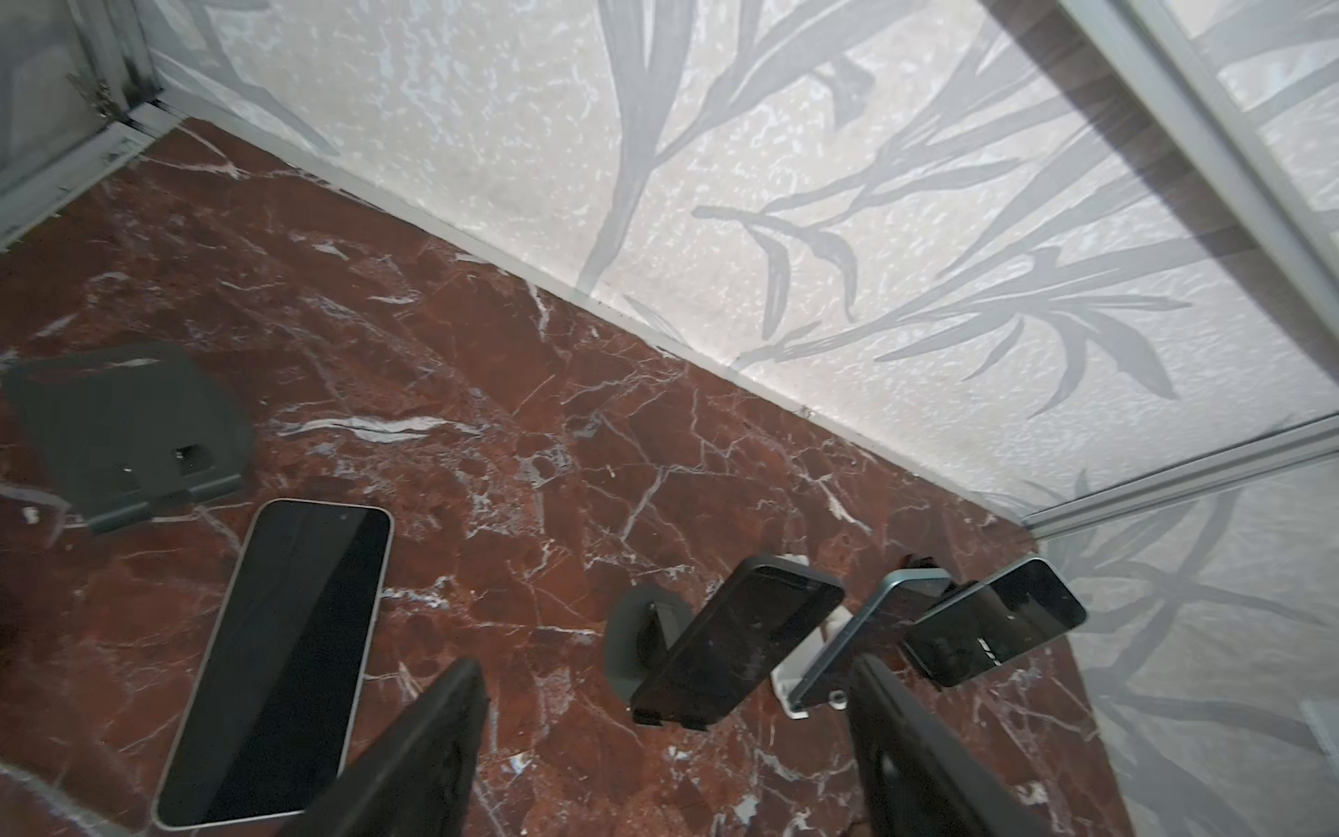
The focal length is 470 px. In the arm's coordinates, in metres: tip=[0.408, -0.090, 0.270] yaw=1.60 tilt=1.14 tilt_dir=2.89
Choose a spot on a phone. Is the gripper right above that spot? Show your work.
Phone: pixel (262, 736)
Where the gripper would land: (437, 739)
Error right in the image ≈ -0.084 m
Error up in the image ≈ 0.000 m
Image right, in the arm's axes = (cos(yaw), sin(yaw)) = (cos(1.60), sin(1.60)) = (-0.029, 1.000)
Image up, in the arm's axes = (-sin(yaw), cos(yaw)) = (-1.000, -0.029)
Move = error right * image right + error up * image up = -0.084 * (-0.029, 1.000) + 0.000 * (-1.000, -0.029) = (0.002, -0.084) m
Goal = tip + move = (0.408, -0.090) + (0.002, -0.084) = (0.410, -0.174) m
Distance to move = sqrt(0.002^2 + (-0.084)^2) = 0.084 m
Lined up (within 0.02 m)? 0.084 >= 0.02, so no
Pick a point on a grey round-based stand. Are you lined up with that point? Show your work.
Grey round-based stand: pixel (648, 620)
Where the gripper would land: (437, 739)
Error right in the image ≈ 0.135 m
Error up in the image ≈ 0.074 m
Image right, in the arm's axes = (cos(yaw), sin(yaw)) = (cos(1.60), sin(1.60)) = (-0.029, 1.000)
Image up, in the arm's axes = (-sin(yaw), cos(yaw)) = (-1.000, -0.029)
Move = error right * image right + error up * image up = 0.135 * (-0.029, 1.000) + 0.074 * (-1.000, -0.029) = (-0.078, 0.133) m
Goal = tip + move = (0.408, -0.090) + (-0.078, 0.133) = (0.330, 0.043) m
Distance to move = sqrt((-0.078)^2 + 0.133^2) = 0.154 m
Lined up (within 0.02 m)? 0.154 >= 0.02, so no
